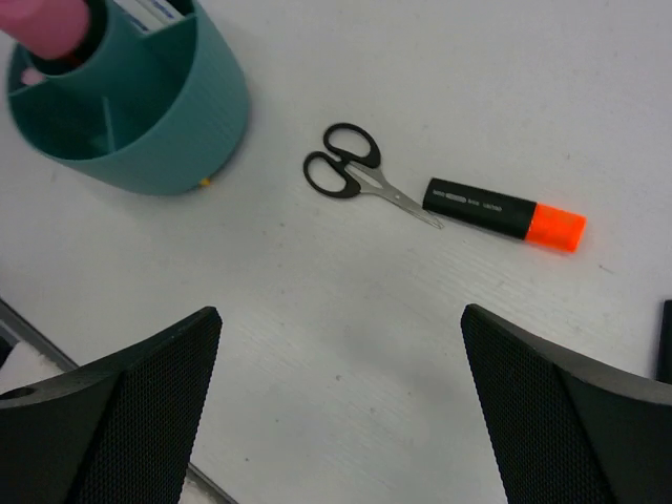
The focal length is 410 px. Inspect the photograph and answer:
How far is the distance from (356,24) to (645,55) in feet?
0.709

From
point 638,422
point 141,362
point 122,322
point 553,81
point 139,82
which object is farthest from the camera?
point 122,322

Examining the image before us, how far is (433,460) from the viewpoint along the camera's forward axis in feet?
0.891

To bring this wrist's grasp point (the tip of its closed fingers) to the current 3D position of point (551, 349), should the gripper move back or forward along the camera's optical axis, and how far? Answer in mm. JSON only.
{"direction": "back", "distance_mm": 48}

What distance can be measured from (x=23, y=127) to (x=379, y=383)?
29.7 cm

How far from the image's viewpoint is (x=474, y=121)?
12.09 inches

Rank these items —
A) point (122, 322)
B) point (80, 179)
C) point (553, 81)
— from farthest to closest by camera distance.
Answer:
1. point (80, 179)
2. point (122, 322)
3. point (553, 81)

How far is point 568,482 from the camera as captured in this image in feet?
0.264

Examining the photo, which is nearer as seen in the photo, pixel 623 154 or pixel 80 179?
pixel 623 154

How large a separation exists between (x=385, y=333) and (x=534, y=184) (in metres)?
0.149

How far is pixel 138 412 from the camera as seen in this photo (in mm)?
92

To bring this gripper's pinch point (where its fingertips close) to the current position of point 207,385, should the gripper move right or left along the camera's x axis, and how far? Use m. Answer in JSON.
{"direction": "left", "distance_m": 0.045}

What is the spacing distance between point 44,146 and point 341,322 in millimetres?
238

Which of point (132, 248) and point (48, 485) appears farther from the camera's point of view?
point (132, 248)

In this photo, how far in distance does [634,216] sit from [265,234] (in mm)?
262

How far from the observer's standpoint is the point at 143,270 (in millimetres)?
342

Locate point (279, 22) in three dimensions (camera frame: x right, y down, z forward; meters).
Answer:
(-0.056, -0.206, 0.358)

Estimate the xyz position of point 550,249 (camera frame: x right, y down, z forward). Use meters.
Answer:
(0.141, -0.006, 0.280)

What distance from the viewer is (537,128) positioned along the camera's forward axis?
0.297 meters

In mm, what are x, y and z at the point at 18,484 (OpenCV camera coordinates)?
(-48, 33, 60)

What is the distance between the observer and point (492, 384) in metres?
0.120

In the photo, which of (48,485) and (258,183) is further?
(258,183)

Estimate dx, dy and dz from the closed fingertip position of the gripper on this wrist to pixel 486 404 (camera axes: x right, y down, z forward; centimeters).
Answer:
(4.5, 2.7, -2.4)

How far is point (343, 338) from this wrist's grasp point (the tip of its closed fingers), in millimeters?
154

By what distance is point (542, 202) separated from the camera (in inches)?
11.29

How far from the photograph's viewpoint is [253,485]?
29.2 centimetres

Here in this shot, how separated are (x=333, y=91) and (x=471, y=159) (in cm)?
12.5
